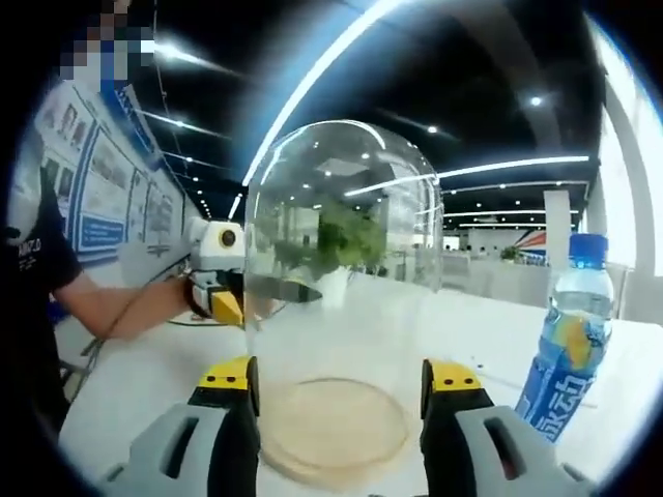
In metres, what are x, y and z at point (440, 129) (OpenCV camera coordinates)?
(1.478, -1.843, 2.599)

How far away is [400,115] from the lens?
8.227 ft

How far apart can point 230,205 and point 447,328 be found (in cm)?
583.2

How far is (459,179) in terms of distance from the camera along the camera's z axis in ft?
12.519

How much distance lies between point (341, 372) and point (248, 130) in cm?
367.5

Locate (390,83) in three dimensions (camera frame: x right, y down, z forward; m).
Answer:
(0.589, -2.030, 1.955)

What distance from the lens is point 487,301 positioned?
70.2 cm

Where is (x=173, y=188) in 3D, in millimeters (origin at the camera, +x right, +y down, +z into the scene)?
(-3678, -1469, 3665)

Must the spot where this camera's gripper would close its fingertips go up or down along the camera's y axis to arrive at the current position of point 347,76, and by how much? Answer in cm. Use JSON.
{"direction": "up", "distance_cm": 212.9}

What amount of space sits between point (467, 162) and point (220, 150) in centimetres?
454.8

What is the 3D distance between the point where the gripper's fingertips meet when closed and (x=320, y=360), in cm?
22.4

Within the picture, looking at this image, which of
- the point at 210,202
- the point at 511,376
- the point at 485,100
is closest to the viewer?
the point at 511,376

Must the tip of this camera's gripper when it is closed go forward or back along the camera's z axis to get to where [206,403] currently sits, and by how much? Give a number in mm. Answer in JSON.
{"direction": "back", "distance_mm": 74}

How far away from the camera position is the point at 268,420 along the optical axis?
0.534 feet

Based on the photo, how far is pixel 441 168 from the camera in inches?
141.16

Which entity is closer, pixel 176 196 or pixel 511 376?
pixel 511 376

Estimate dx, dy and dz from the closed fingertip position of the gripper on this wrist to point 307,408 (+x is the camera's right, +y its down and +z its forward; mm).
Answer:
(-46, 106, 62)

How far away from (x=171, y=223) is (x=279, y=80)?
12.071 ft

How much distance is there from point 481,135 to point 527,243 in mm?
2838

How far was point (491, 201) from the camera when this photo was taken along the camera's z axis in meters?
4.089

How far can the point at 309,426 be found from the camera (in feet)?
0.531

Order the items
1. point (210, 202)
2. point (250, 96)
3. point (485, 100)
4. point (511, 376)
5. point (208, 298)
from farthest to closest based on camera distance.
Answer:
point (210, 202) > point (250, 96) > point (485, 100) > point (511, 376) > point (208, 298)

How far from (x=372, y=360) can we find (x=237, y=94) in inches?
125.19

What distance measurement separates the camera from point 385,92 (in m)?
2.123

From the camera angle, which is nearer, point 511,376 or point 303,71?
point 511,376

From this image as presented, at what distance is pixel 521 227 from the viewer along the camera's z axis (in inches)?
145.64

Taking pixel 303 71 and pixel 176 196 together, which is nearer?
pixel 303 71
